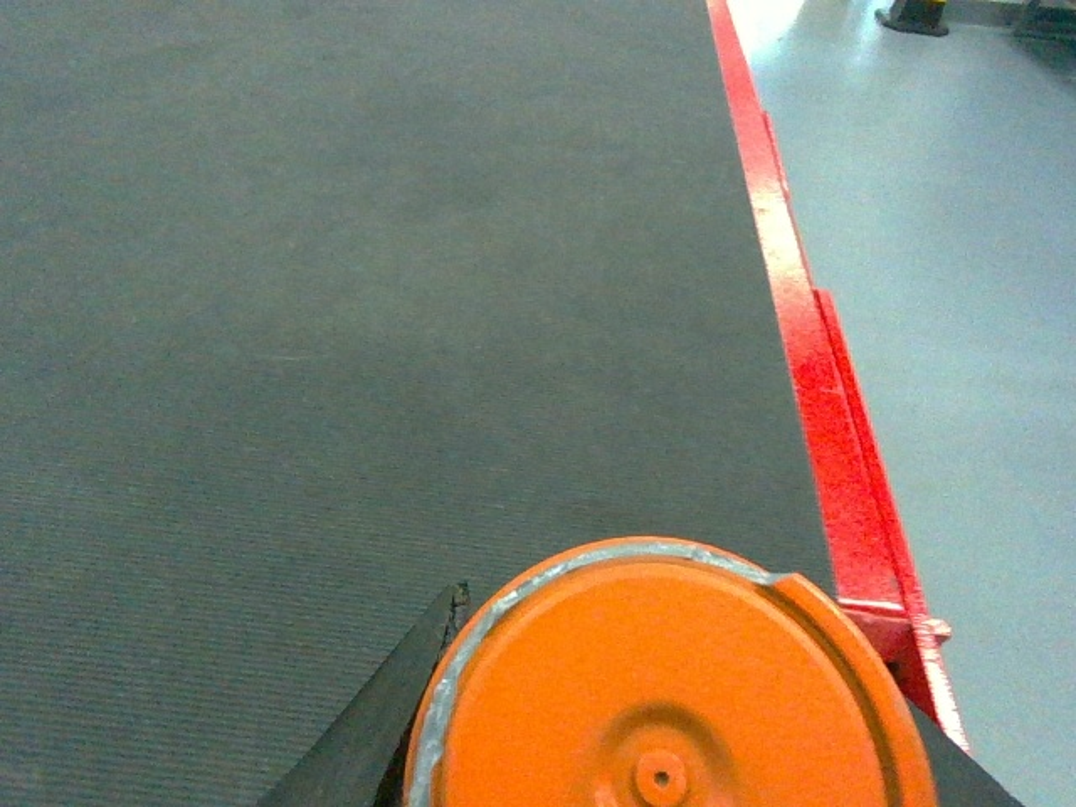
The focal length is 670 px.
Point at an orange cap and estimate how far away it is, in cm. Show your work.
Location: (671, 691)
Opposite edges: (434, 671), (888, 671)
Size in the image = 888 − 434 = 454 px
Real size ≈ 4.5 cm
Depth = focal length × real size / size in the image = 670 × 4.5 / 454 = 6.6 cm
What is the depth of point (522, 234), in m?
0.435
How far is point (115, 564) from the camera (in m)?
0.257
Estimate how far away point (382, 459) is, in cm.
29.9
